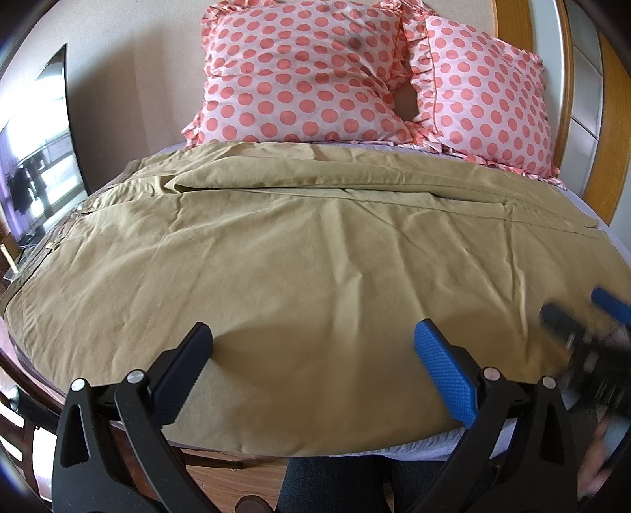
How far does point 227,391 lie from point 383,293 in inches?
3.83

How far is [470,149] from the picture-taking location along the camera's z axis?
370 millimetres

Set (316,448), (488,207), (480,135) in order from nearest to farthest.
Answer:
(316,448) → (488,207) → (480,135)

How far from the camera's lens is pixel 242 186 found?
22.7 centimetres

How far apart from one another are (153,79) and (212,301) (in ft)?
2.415

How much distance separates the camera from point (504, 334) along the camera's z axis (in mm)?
103

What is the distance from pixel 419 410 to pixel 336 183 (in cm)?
20.1

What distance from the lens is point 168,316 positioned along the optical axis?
117mm

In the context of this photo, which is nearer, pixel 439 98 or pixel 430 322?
pixel 430 322

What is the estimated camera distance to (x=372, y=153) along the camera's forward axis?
0.316 metres

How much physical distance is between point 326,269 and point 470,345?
97 millimetres

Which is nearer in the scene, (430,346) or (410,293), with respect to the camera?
(430,346)

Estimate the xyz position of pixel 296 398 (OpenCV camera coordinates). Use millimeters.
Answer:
(-8, 58, 88)

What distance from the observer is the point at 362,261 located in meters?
0.154

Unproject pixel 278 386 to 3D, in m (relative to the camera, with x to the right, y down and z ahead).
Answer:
(-0.016, 0.055, 0.092)

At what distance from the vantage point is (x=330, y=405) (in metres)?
0.086

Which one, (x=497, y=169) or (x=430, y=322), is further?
(x=497, y=169)

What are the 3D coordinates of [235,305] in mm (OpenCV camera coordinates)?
(-44, 26, 127)

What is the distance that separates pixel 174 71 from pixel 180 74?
0.89 inches

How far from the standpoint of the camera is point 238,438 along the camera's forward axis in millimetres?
73

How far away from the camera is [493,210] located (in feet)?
0.687

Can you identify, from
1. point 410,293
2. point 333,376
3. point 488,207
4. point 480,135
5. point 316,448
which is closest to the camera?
point 316,448

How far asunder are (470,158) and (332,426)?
0.495 m
